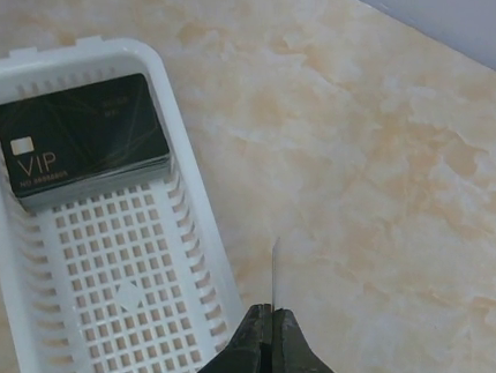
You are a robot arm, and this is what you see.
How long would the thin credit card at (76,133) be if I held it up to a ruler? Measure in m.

0.085 metres

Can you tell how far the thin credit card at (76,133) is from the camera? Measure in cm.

27.6 centimetres

